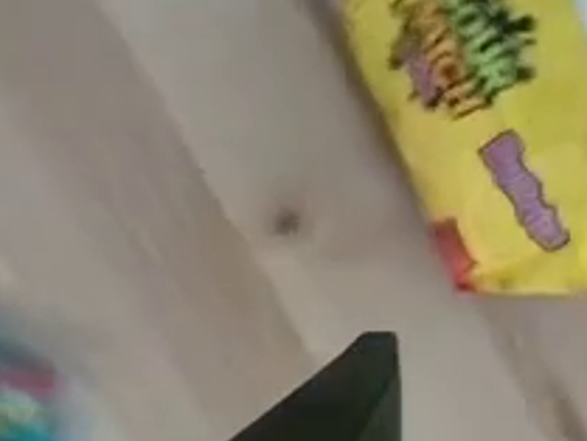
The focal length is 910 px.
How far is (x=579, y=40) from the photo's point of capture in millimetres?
143

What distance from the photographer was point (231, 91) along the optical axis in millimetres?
166

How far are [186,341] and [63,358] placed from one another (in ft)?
0.08

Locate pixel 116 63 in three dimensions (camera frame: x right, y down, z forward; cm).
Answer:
(-3.0, -2.7, 17.0)

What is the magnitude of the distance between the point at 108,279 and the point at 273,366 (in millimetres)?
35

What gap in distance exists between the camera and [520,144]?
0.495ft

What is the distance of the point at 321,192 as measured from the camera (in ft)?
0.55

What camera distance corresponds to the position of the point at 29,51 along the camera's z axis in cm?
17.2

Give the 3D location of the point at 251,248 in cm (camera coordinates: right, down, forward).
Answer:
(-0.7, 0.5, 17.6)

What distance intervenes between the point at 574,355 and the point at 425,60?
0.208 ft

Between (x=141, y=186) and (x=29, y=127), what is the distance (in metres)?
0.02

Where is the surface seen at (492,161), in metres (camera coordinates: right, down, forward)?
(0.034, -0.010, 0.153)

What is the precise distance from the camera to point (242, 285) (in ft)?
0.59

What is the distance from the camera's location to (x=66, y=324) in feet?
0.62

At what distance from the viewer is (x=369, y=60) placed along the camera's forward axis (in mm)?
154

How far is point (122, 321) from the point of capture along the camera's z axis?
0.19 m
